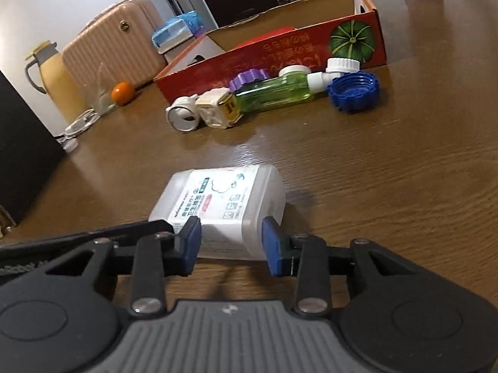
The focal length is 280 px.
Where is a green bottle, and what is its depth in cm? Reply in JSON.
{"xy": [294, 85], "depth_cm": 30.1}
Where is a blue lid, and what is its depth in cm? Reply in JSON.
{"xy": [353, 92], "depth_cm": 25.7}
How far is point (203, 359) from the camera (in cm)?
4.0
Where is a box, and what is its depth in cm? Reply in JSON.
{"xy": [189, 75], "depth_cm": 38.5}
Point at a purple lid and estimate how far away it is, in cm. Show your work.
Position in the image: (254, 75)
Opposite edges: (228, 86), (266, 71)
Apparent size = sqrt((266 - 228)**2 + (86 - 71)**2) = 41 px
Real size ~ 4.9 cm
Distance from the camera = focal length * real size / apparent size = 280 * 4.9 / 41 = 33.5 cm
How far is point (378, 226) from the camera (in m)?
0.157
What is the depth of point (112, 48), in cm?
66.9
